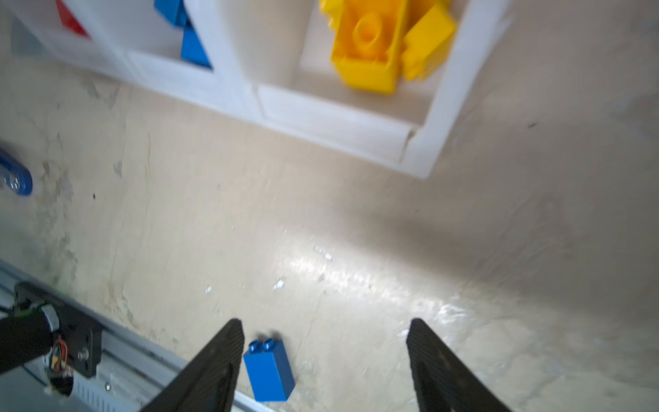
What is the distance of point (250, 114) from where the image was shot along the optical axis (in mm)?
149

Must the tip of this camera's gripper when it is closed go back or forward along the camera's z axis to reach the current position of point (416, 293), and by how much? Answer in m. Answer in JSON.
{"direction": "forward", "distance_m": 0.064}

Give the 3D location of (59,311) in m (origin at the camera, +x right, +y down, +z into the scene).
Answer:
(-0.363, 0.139, 0.316)

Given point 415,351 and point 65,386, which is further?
point 65,386

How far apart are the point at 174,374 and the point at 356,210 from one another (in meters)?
0.269

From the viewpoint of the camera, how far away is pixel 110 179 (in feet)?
0.869

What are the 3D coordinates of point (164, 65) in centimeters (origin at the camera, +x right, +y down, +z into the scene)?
(-11.3, -9.0, 16.2)

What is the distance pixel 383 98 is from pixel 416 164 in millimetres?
59

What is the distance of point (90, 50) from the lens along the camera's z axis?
0.629ft

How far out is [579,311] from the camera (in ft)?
0.422

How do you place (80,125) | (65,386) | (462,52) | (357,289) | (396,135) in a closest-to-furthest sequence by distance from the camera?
(462,52)
(396,135)
(357,289)
(80,125)
(65,386)

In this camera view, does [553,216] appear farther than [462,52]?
Yes

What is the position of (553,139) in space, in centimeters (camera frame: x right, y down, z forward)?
(12.4, -3.3, 12.7)

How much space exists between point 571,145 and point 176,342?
35.7 centimetres

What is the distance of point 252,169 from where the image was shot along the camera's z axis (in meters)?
0.196

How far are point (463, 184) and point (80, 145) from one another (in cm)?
40.9

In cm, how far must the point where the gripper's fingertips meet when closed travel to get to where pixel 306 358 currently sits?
12.1

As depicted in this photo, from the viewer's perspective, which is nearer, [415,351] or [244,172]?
[415,351]

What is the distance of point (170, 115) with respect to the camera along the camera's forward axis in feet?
0.737

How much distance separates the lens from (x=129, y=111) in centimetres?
24.4

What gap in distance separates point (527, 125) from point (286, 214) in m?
0.164

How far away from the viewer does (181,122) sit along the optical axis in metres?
0.220

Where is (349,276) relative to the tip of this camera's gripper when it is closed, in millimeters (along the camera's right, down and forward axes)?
(19, 1, 79)

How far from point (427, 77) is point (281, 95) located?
90 millimetres

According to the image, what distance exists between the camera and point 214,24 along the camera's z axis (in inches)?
4.25

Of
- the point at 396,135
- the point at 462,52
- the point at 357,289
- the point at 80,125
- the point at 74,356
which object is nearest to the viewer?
the point at 462,52

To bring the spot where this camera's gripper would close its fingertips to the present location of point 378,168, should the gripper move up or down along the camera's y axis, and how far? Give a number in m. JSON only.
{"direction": "up", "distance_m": 0.073}
